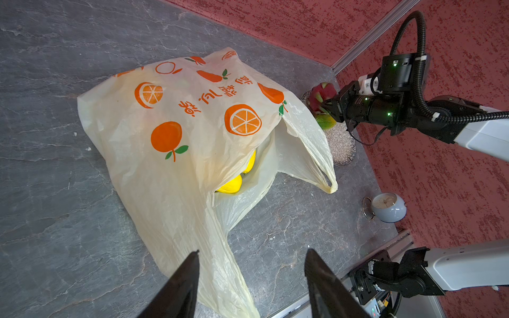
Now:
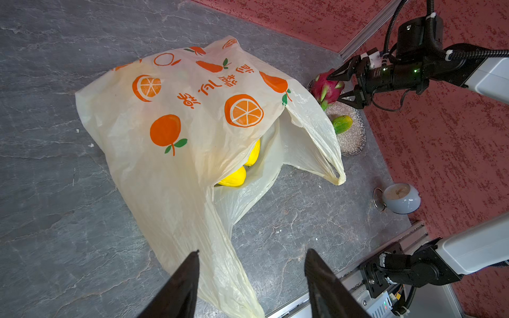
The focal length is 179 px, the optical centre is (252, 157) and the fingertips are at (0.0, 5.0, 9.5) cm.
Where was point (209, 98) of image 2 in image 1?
[210, 107]
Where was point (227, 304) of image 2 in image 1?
[225, 308]
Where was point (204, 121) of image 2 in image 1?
[205, 129]
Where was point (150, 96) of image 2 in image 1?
[152, 103]
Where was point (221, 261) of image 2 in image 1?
[220, 265]
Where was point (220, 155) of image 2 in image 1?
[220, 162]
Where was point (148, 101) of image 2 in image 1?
[150, 108]
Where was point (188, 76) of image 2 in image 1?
[189, 85]
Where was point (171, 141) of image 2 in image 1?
[172, 147]
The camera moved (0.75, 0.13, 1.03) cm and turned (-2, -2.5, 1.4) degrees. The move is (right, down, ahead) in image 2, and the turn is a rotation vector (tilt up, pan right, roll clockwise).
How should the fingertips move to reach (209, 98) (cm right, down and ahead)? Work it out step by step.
Same point in image 1: (210, 107)
Lens distortion: small
With the camera's turn undone = (210, 107) rotated by (2, 2.5, -1.4) degrees = (216, 102)
Parallax in x = 216 - 209 = 7 px, too small to triangulate
Depth by eye: about 24.7 cm
Right of the camera: about -5.9 cm
Down from the camera: about -7.6 cm
Offset = (right, down, depth) - fingertips = (-5.9, -7.6, 24.7) - (0.0, 5.0, 9.5) = (-5.9, -12.6, 15.2) cm
Between the fingers? no
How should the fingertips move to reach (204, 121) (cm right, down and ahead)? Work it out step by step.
Same point in image 1: (205, 129)
Lens distortion: small
With the camera's turn undone = (205, 129) rotated by (2, 2.5, -1.4) degrees = (212, 124)
Parallax in x = 212 - 204 = 8 px, too small to triangulate
Depth by eye: about 22.8 cm
Right of the camera: about -6.1 cm
Down from the camera: about -4.3 cm
Offset = (right, down, depth) - fingertips = (-6.1, -4.3, 22.8) - (0.0, 5.0, 9.5) = (-6.1, -9.3, 13.3) cm
Between the fingers? no
